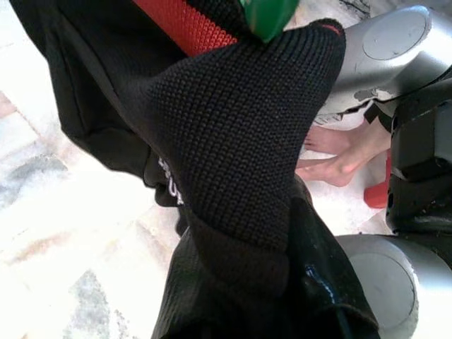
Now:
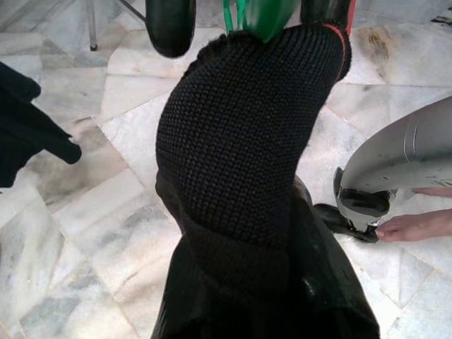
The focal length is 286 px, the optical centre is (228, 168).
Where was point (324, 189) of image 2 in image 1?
hidden
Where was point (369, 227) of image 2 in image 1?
hidden
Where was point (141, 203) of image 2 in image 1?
[34, 152]
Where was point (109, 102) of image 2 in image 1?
out of view
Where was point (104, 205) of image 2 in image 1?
out of view
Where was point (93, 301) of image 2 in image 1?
out of view
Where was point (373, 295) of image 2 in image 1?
hidden
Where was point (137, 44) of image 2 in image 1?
out of view
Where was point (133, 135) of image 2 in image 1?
[22, 74]
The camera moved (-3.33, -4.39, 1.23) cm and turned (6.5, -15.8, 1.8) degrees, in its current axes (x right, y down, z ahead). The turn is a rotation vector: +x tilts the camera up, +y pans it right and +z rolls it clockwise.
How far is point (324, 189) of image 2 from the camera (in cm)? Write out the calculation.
In image 1: hidden, so can't triangulate
Depth ~ 83.9 cm
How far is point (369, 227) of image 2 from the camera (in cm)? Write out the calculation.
In image 1: hidden, so can't triangulate
Depth ~ 70.7 cm
